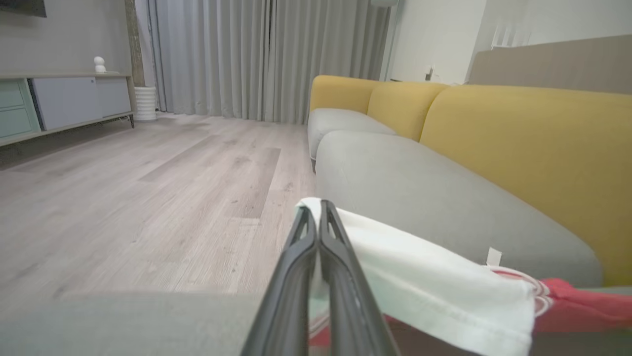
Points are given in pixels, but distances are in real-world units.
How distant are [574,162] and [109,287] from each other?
1.34 meters

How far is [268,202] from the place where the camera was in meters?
1.24

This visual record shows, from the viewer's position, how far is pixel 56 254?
0.76 metres

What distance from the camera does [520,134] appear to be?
2.566ft

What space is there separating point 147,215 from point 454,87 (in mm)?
1623

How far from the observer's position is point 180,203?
1.14 metres

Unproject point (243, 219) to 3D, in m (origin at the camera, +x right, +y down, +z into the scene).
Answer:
(-0.324, 0.133, 1.070)

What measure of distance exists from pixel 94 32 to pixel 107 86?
68.6 cm

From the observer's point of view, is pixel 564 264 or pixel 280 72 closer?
pixel 564 264

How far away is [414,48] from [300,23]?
4.837 feet

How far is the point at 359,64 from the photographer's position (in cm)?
312.0

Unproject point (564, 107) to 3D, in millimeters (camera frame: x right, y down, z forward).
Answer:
(719, -237, 665)

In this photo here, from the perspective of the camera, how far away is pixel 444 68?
1.74m

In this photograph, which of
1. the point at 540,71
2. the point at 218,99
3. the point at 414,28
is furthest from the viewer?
the point at 218,99

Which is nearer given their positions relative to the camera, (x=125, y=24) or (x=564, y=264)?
(x=564, y=264)

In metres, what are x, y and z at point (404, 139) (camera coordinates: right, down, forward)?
(0.476, -0.269, 1.309)

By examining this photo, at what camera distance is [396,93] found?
180.2 cm

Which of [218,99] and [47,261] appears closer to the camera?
[47,261]

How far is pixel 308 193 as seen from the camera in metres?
1.38

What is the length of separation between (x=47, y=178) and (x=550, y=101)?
2.21 meters

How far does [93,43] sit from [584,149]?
3.28 m

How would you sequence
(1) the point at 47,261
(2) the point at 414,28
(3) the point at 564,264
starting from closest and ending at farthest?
(3) the point at 564,264, (1) the point at 47,261, (2) the point at 414,28

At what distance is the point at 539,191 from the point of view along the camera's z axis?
0.70 metres
